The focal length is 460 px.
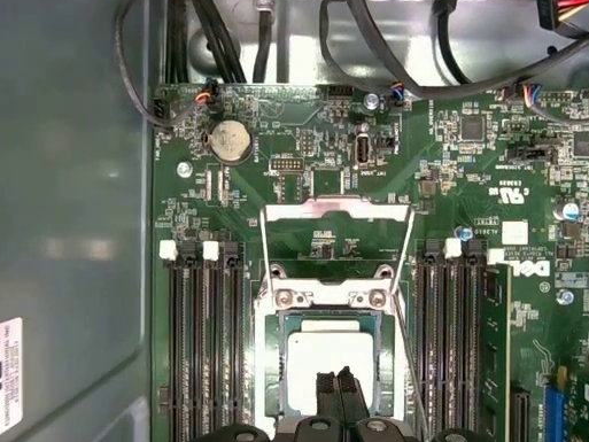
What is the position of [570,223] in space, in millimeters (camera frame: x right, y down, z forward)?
(141, 1, 226)

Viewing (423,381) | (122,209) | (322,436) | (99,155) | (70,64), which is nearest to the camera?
(322,436)

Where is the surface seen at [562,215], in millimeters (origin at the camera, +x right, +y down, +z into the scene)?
(134, -3, 221)

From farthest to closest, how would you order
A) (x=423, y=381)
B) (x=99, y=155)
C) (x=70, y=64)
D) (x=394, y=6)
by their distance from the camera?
(x=394, y=6), (x=423, y=381), (x=99, y=155), (x=70, y=64)

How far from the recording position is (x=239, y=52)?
25.1 centimetres

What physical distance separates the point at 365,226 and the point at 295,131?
0.060 m

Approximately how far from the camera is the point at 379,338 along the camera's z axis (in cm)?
22.5

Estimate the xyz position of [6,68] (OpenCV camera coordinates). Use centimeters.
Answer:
(-7.5, -4.0, 12.1)

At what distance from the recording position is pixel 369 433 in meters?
0.107

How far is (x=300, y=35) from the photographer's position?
24.8 cm

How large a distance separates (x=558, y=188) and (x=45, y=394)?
0.240m

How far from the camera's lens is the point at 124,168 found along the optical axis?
20.5 centimetres

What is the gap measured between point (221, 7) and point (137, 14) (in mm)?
55

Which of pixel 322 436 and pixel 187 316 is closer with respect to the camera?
pixel 322 436

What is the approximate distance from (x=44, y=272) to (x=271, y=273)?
4.16 inches

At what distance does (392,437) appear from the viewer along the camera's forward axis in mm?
105

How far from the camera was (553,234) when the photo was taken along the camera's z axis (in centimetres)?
22.7

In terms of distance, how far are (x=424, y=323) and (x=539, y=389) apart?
7.0cm

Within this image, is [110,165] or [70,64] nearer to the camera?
[70,64]

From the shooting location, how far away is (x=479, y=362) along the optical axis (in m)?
0.222

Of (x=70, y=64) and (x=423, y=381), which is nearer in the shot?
(x=70, y=64)

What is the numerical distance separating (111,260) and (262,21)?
0.488 feet

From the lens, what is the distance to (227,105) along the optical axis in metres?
0.234
